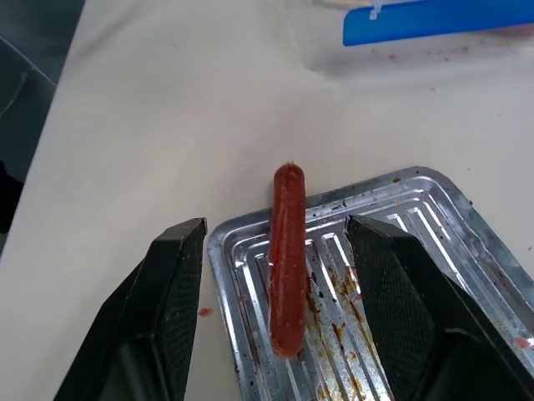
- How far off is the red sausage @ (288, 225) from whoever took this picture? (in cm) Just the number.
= 15.4
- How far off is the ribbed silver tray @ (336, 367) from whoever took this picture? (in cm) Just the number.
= 13.7
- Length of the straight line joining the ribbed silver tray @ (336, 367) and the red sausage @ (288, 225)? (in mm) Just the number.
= 63
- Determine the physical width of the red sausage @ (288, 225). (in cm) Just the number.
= 1.5
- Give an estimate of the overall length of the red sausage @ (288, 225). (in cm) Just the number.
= 8.9
